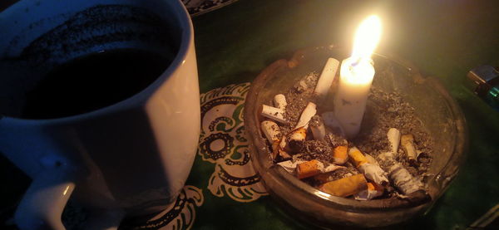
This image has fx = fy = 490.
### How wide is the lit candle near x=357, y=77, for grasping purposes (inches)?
0.7 inches wide.

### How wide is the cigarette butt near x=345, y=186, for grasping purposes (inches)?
0.3 inches wide.

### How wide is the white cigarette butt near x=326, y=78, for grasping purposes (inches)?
0.3 inches wide.

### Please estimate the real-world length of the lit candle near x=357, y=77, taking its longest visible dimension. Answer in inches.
I'd say 2.5 inches.

